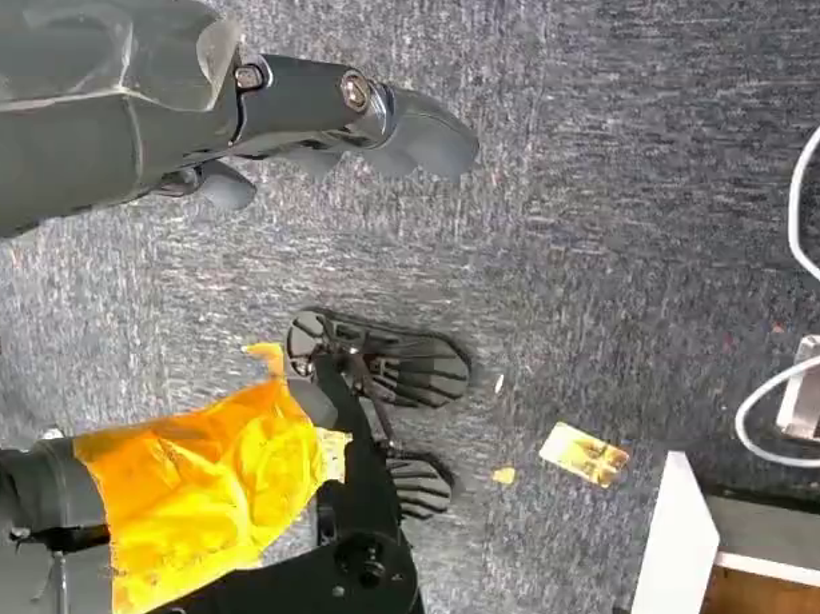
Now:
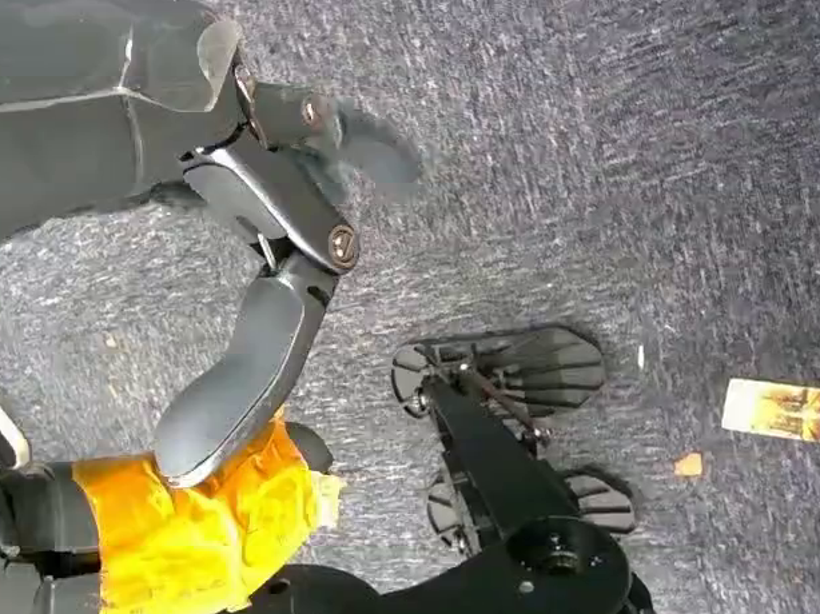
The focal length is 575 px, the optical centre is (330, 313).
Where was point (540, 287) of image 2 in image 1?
[439, 300]
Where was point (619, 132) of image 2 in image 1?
[549, 195]
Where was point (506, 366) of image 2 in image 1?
[389, 358]
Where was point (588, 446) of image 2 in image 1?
[433, 438]
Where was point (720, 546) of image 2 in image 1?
[504, 538]
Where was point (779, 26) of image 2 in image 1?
[701, 160]
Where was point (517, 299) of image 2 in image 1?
[417, 304]
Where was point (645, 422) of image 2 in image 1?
[484, 434]
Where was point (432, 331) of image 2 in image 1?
[336, 305]
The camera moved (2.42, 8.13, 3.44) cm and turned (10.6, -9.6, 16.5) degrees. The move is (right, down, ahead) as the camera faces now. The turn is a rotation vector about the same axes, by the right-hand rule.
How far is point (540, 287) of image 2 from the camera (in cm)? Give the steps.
Same point in image 1: (439, 300)
Lens distortion: small
Corrected for the turn = (439, 300) rotated by (-10.6, 9.6, -16.5) degrees = (550, 361)
Shift in y = 361 - 287 = 74 px
Pixels from centre = 361 - 313 = 48 px
Depth = (focal length * move down - pixels from centre * move ahead) / shift = (575 * 8.13 - 48 * 3.44) / 74 = (4674.75 - 165.12) / 74 = 4509.63 / 74 = 60.9 cm
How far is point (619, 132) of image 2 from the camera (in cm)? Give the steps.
Same point in image 1: (549, 195)
Lens distortion: small
Corrected for the turn = (549, 195) rotated by (-10.6, 9.6, -16.5) degrees = (627, 223)
Shift in y = 223 - 132 = 91 px
Pixels from centre = 223 - 313 = -90 px
Depth = (focal length * move down - pixels from centre * move ahead) / shift = (575 * 8.13 - (-90) * 3.44) / 91 = (4674.75 - (-309.6)) / 91 = 4984.35 / 91 = 54.8 cm
